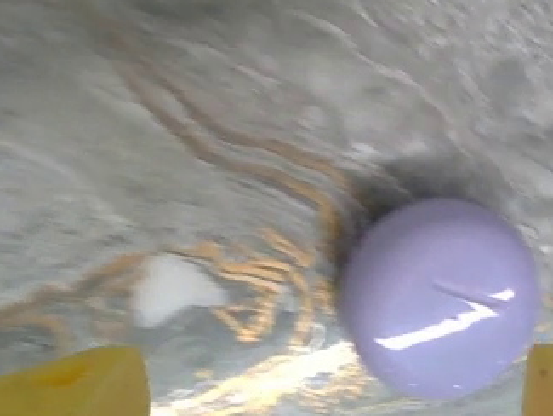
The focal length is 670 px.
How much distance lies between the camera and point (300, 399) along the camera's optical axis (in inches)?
7.22

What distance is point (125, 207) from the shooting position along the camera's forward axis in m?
0.162

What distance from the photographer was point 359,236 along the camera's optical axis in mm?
172

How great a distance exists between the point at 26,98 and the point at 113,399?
0.293ft

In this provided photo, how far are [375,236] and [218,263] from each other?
0.039 meters

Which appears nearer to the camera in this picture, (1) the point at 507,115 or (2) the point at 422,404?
(1) the point at 507,115

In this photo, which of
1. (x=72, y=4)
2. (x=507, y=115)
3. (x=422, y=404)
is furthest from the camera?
(x=422, y=404)

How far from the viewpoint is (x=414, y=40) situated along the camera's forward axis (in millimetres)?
160

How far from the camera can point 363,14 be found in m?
0.156

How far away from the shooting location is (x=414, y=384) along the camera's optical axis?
6.49 inches

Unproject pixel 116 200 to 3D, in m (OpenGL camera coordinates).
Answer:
(-0.038, 0.002, -0.161)

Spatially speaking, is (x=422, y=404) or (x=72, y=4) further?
(x=422, y=404)

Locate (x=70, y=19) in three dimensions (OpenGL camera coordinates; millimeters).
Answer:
(-46, 42, -148)

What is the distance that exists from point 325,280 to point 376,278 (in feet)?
0.065

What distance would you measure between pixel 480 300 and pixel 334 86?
6.1 cm

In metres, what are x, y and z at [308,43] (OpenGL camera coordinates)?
(0.008, 0.039, -0.157)

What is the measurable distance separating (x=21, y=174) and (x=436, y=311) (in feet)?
0.331

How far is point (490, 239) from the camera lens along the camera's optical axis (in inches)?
6.25

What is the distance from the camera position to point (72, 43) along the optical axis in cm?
15.0

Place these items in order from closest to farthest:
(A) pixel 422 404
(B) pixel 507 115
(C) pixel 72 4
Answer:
(C) pixel 72 4 → (B) pixel 507 115 → (A) pixel 422 404

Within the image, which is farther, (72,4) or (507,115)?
(507,115)

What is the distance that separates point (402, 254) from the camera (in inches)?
6.19

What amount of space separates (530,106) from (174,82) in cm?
9.1
